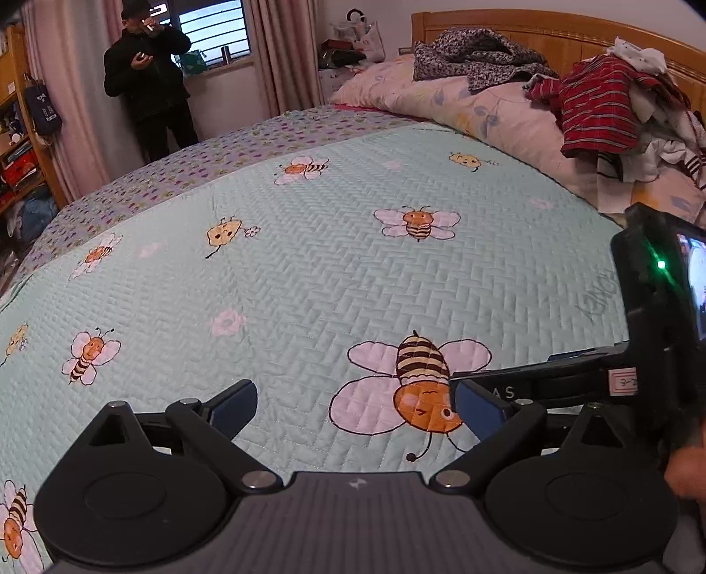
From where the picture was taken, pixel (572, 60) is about 744 mm away.
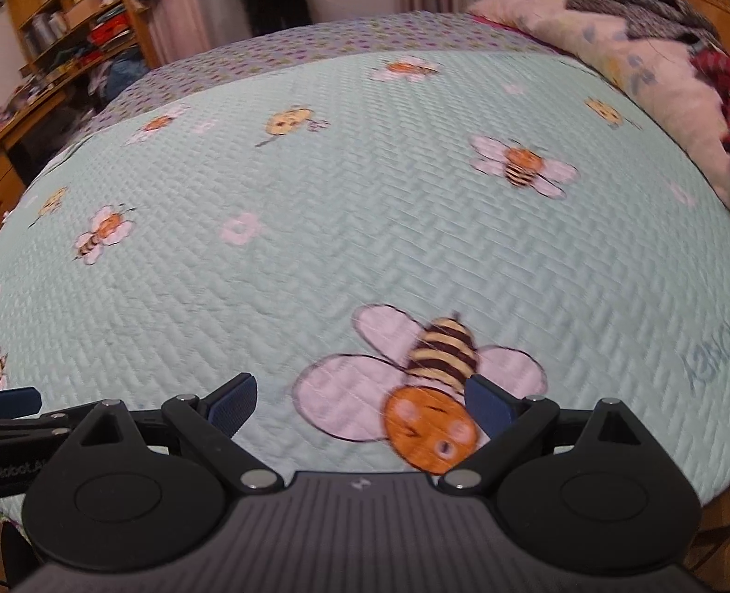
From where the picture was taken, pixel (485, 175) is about 363 mm away.
